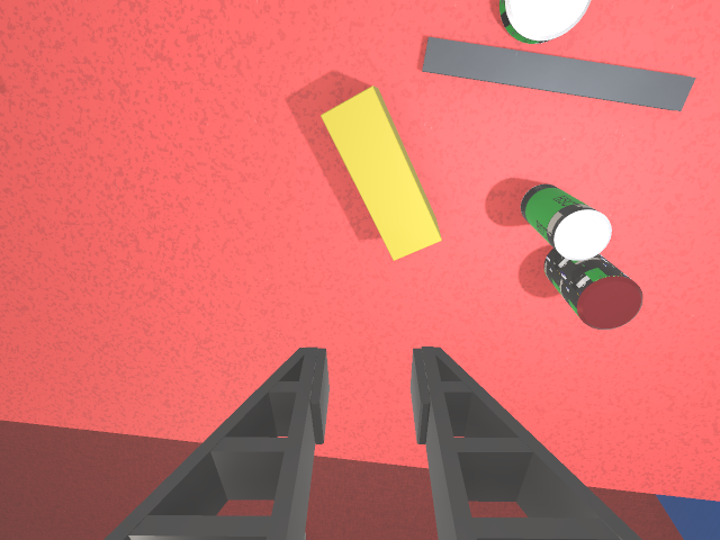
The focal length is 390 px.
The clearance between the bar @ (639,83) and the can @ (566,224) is 4.0 in.
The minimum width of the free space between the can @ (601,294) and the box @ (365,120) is 6.2 in.
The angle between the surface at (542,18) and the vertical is 90 degrees.
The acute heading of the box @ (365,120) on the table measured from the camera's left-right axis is 63 degrees.
